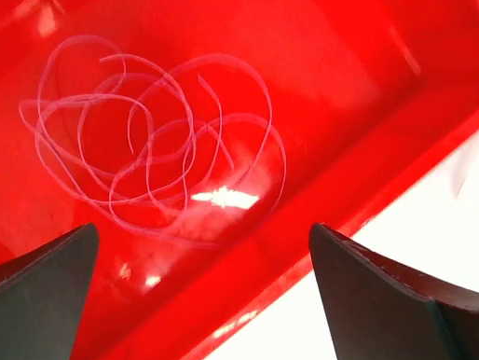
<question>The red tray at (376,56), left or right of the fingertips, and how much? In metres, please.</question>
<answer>0.142 m right</answer>
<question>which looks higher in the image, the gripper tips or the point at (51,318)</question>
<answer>the gripper tips</answer>
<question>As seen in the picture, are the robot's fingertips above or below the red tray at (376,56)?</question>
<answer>below</answer>
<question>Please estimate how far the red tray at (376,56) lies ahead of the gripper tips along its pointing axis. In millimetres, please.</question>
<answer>approximately 193 mm</answer>
